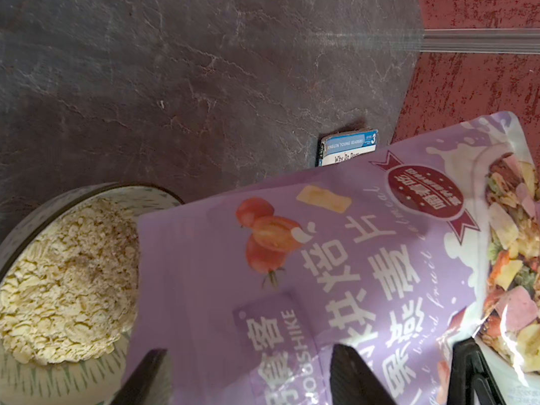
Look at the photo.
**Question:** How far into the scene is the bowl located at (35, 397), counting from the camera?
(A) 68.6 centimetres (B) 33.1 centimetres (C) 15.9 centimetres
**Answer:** (C)

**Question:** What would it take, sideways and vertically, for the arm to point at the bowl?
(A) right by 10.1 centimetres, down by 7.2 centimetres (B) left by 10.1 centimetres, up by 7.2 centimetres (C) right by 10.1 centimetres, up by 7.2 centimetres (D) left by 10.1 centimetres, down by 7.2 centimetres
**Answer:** (D)

